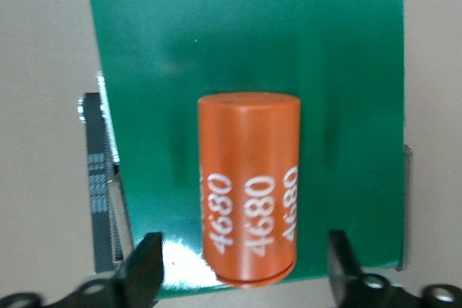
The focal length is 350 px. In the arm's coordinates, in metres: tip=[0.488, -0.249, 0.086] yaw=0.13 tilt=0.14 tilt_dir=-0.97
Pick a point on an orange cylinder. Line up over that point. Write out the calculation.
Orange cylinder: at (249, 182)
Going straight down, the gripper lands at: (247, 244)
Gap right in the picture ≈ 0.002 m
Gap up in the picture ≈ 0.038 m
Picture right, in the arm's axes = (cos(yaw), sin(yaw)) = (cos(0.13), sin(0.13)) = (0.992, 0.130)
Picture up, in the arm's axes = (-sin(yaw), cos(yaw)) = (-0.130, 0.992)
Move = gap right · picture right + gap up · picture up = 0.002 · (0.992, 0.130) + 0.038 · (-0.130, 0.992) = (-0.003, 0.038) m
New position = tip + move = (0.488, -0.249) + (-0.003, 0.038) = (0.485, -0.211) m
Distance to move = √((-0.003)² + 0.038²) = 0.038 m
Already lined up (within 0.02 m)? 0.038 ≥ 0.02, so no
